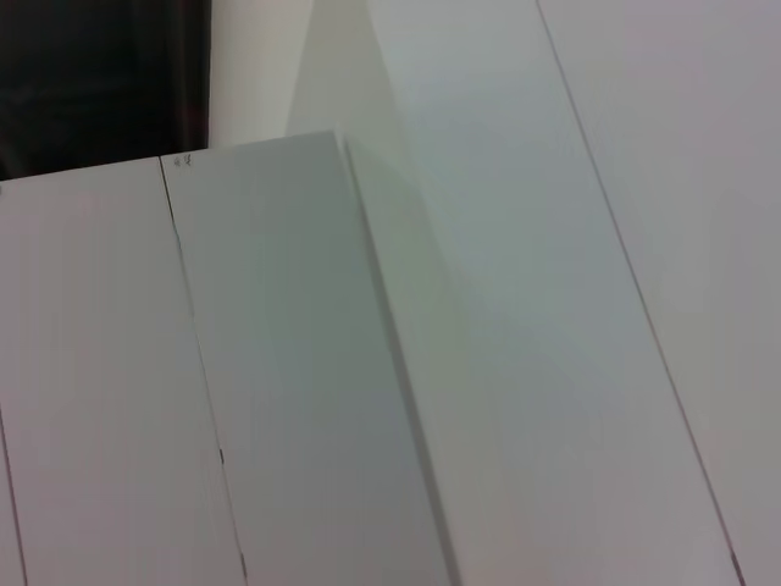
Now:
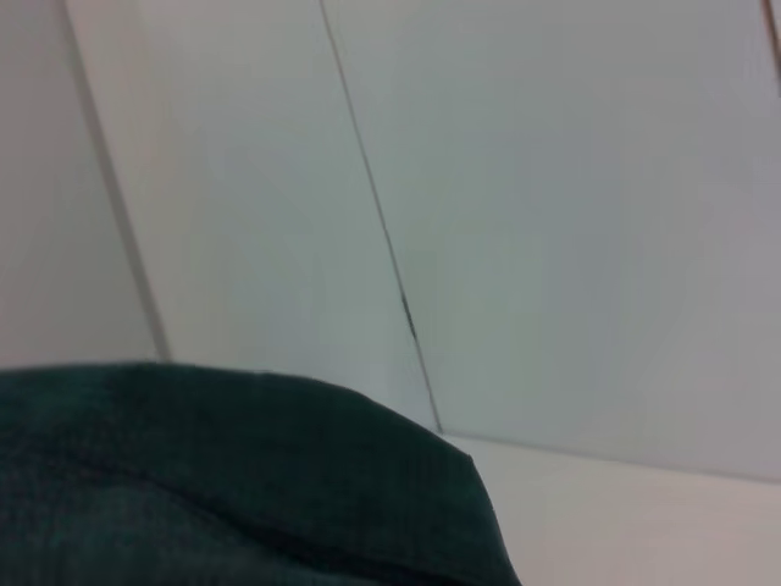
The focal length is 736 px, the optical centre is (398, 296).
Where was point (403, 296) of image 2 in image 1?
[740, 565]
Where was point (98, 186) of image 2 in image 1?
[399, 396]
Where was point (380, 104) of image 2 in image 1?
[703, 355]
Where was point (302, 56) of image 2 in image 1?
[610, 302]
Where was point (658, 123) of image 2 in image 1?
out of view
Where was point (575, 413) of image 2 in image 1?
out of view
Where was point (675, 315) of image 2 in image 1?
out of view
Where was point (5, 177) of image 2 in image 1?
[323, 390]
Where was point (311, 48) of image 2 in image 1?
[621, 295]
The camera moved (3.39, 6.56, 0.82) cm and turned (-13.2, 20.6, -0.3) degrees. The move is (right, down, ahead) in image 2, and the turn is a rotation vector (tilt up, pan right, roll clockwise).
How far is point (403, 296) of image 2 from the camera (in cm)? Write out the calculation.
Match in image 1: (740, 565)
Lens distortion: small
Corrected for the turn = (740, 565) rotated by (13.2, -20.6, 0.3) degrees = (443, 369)
Parallax in y = 369 - 296 = 73 px
Pixels from centre = 369 - 296 = 73 px
Depth = (focal length * move down - pixels from centre * move ahead) / parallax = (736 * 6.56 - 73 * 0.82) / 73 = (4828.16 - 59.86) / 73 = 4768.3 / 73 = 65.3 cm
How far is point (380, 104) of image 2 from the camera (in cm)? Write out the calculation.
Match in image 1: (703, 355)
Lens distortion: small
Corrected for the turn = (703, 355) rotated by (13.2, -20.6, 0.3) degrees = (423, 185)
Parallax in y = 185 - 104 = 81 px
Pixels from centre = 185 - 296 = -111 px
Depth = (focal length * move down - pixels from centre * move ahead) / parallax = (736 * 6.56 - (-111) * 0.82) / 81 = (4828.16 - (-91.02)) / 81 = 4919.18 / 81 = 60.7 cm
